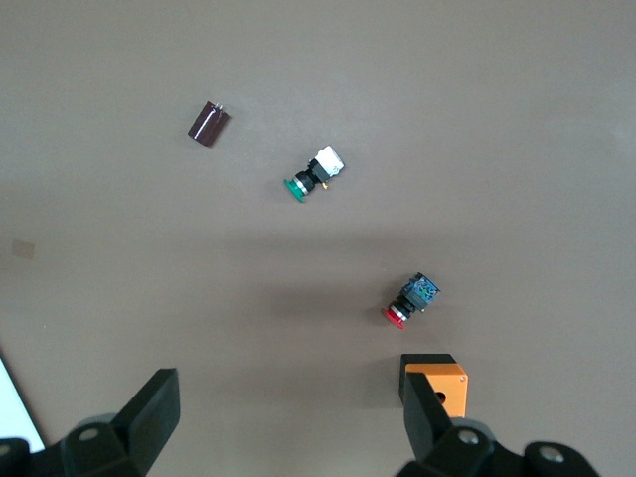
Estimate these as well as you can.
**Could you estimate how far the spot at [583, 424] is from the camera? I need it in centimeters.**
Somewhere near 59.4 cm.

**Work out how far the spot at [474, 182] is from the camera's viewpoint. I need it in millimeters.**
Its depth is about 529 mm.

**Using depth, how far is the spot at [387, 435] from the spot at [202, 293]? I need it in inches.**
About 14.1 in apart.

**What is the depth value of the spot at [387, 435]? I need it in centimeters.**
The spot at [387, 435] sits about 59.3 cm away.

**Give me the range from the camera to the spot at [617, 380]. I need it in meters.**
Looks like 0.582 m.

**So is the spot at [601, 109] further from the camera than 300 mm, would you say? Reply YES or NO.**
YES

